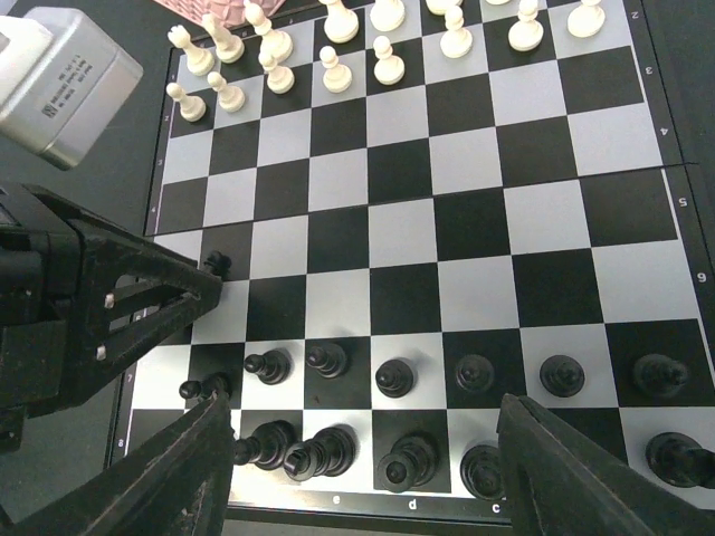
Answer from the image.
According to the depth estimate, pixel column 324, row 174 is 9 in from the camera.
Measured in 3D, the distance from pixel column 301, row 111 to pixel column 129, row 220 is 5 in.
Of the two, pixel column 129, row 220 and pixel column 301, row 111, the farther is pixel column 129, row 220.
